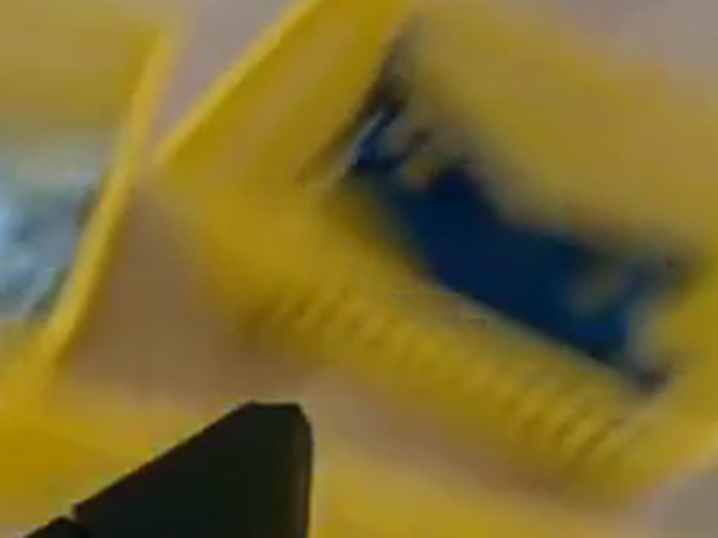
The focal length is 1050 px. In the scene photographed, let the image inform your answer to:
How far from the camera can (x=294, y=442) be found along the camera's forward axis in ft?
0.314

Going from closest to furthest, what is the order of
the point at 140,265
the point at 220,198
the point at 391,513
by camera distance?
the point at 391,513 < the point at 220,198 < the point at 140,265

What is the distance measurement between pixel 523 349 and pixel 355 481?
7.5 cm

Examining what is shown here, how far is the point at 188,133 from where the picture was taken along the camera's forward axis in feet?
0.850

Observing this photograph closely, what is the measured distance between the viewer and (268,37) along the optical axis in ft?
0.927

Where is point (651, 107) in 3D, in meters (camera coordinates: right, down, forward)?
(0.085, -0.047, 0.295)

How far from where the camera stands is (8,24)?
0.989 feet

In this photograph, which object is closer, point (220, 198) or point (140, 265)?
point (220, 198)

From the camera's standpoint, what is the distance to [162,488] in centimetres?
8.3

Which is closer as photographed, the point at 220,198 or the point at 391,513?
the point at 391,513

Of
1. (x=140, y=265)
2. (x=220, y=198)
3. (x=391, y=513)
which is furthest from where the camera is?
(x=140, y=265)

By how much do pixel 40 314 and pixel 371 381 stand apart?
85 millimetres

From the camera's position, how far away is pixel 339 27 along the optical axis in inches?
12.17

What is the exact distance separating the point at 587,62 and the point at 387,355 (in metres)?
0.107

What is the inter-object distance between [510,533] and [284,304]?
86 mm

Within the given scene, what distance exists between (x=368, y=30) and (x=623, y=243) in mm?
100

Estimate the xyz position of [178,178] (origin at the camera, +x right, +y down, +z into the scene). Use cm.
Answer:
(-4.3, -2.2, 25.7)

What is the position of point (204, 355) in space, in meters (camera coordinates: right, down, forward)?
(-0.041, 0.023, 0.289)

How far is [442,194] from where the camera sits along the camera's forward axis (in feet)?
1.009

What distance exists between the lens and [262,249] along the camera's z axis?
0.253 metres

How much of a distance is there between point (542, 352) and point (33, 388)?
0.430ft

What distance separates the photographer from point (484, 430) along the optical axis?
0.885 ft
